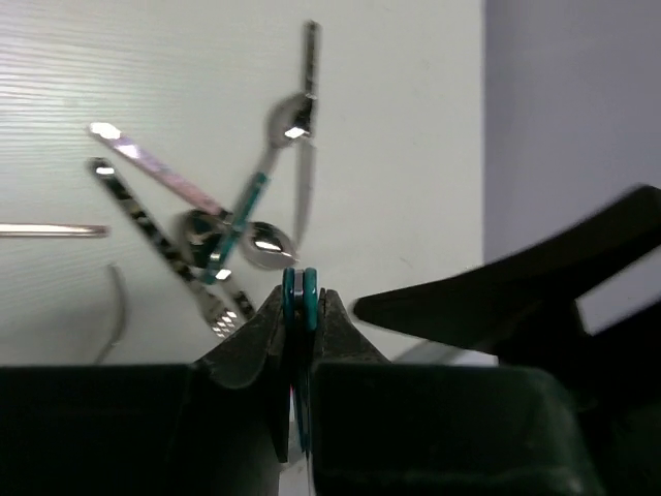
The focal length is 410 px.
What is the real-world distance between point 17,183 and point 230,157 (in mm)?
165

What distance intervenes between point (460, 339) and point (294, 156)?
29.9 centimetres

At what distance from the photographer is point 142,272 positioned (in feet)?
1.10

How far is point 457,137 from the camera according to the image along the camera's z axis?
62.3 cm

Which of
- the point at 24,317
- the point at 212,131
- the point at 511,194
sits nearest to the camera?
the point at 24,317

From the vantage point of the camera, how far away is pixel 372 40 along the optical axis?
18.76 inches

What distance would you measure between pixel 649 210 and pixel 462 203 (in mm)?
546

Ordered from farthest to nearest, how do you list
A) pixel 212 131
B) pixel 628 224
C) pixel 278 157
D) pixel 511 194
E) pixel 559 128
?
pixel 511 194 > pixel 559 128 > pixel 278 157 > pixel 212 131 > pixel 628 224

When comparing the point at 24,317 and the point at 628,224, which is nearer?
the point at 628,224

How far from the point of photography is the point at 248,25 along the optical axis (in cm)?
36.9

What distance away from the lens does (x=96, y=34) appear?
0.29 m

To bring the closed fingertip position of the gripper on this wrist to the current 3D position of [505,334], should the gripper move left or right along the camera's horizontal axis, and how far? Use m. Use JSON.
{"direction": "right", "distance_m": 0.080}

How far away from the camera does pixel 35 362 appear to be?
0.960 feet

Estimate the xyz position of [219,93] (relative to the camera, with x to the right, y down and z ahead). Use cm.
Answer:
(-9.2, -14.1, 36.0)

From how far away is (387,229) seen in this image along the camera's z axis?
0.54 metres

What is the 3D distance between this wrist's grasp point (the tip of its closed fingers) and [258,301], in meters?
0.28

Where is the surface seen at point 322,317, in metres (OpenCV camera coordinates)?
(0.000, 0.018, 0.111)

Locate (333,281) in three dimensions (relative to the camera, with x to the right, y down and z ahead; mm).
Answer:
(12, 35, 485)

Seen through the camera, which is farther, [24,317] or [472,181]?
[472,181]

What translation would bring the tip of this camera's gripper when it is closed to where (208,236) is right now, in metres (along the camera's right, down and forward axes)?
(-0.094, -0.030, 0.201)

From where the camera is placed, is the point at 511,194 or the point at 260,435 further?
the point at 511,194

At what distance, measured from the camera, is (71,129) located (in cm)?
28.9

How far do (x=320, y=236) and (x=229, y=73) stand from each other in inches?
7.54

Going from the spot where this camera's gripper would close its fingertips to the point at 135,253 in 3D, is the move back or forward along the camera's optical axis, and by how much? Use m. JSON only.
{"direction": "forward", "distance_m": 0.180}

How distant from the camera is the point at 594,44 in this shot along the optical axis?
59.4 centimetres

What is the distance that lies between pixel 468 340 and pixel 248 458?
5.17 inches
